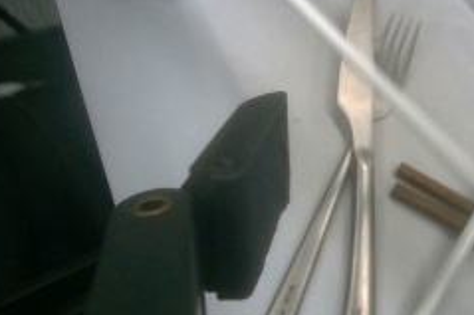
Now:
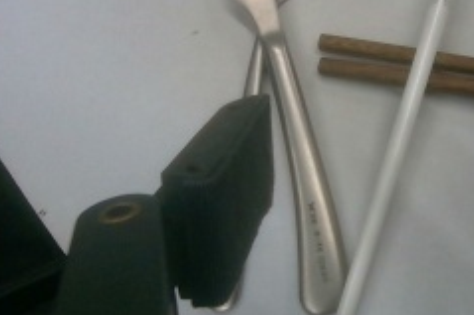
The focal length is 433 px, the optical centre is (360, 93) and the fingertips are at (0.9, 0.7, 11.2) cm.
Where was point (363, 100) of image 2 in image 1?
[421, 231]
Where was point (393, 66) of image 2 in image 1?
[453, 212]
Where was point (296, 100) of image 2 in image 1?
[369, 212]
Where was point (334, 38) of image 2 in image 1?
[410, 170]
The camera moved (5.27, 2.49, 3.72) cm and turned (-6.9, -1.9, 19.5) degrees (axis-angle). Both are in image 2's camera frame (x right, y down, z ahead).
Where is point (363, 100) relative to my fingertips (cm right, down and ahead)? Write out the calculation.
Same point in image 1: (421, 231)
Lens distortion: small
With the camera's turn undone = (421, 231) rotated by (6.9, 1.9, -19.5) degrees = (467, 147)
Disparity in x = 467 − 363 = 104 px
Pixels from centre = 467 − 360 = 107 px
Depth = (focal length × move right − pixels from centre × move ahead) ÷ disparity = (433 × 5.27 − 107 × 3.72) ÷ 104 = (2281.91 − 398.04) ÷ 104 = 1883.87 ÷ 104 = 18.1 cm
Right of the camera = (x − centre x) × depth ÷ focal length = (363 − 360) × 18.1 ÷ 433 = 0.1 cm
Down from the camera = (y − centre y) × depth ÷ focal length = (100 − 93) × 18.1 ÷ 433 = 0.3 cm
From the fingertips = (right, down, depth) − fingertips = (0.1, 0.3, 18.1) − (0.9, 0.7, 11.2) = (-0.8, -0.4, 6.9) cm
If I closed now, would that point be between the fingertips? no
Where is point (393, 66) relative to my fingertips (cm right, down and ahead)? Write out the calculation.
Same point in image 1: (453, 212)
Lens distortion: small
With the camera's turn undone = (453, 212) rotated by (6.9, 1.9, -19.5) degrees = (491, 120)
Disparity in x = 491 − 393 = 98 px
Pixels from centre = 491 − 360 = 131 px
Depth = (focal length × move right − pixels from centre × move ahead) ÷ disparity = (433 × 5.27 − 131 × 3.72) ÷ 98 = (2281.91 − 487.32) ÷ 98 = 1794.59 ÷ 98 = 18.3 cm
Right of the camera = (x − centre x) × depth ÷ focal length = (393 − 360) × 18.3 ÷ 433 = 1.4 cm
Down from the camera = (y − centre y) × depth ÷ focal length = (66 − 93) × 18.3 ÷ 433 = -1.1 cm
From the fingertips = (right, down, depth) − fingertips = (1.4, -1.1, 18.3) − (0.9, 0.7, 11.2) = (0.5, -1.8, 7.1) cm
If I closed now, would that point be between the fingertips? no
